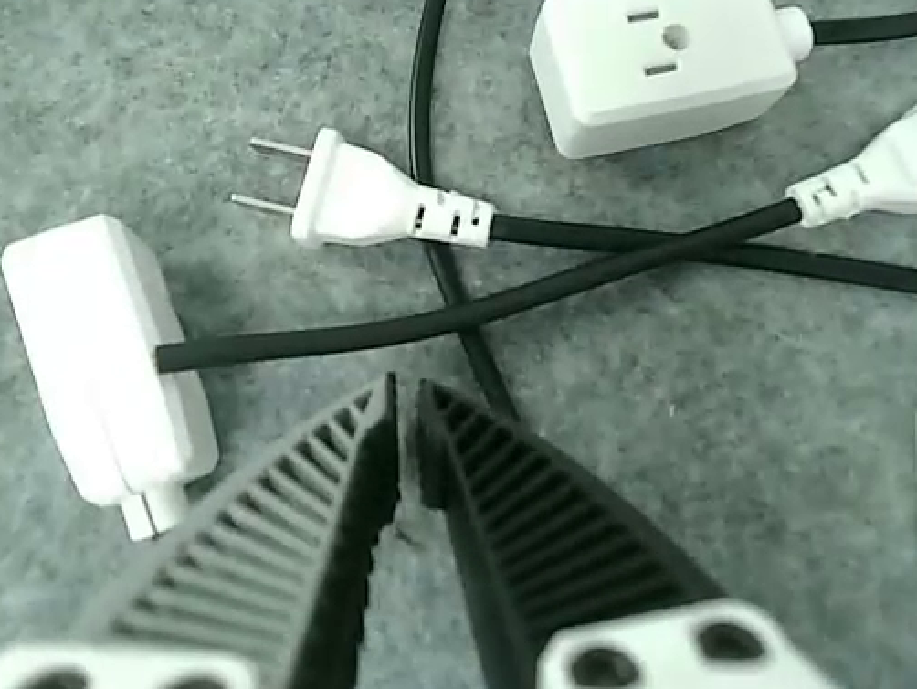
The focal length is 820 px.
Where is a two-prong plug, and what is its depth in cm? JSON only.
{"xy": [357, 200], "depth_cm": 16.6}
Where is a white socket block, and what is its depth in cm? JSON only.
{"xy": [94, 364], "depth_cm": 14.3}
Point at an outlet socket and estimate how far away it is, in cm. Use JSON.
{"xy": [660, 61], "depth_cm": 16.5}
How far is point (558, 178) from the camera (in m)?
0.181
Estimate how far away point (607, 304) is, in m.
0.173
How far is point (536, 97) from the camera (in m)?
0.186
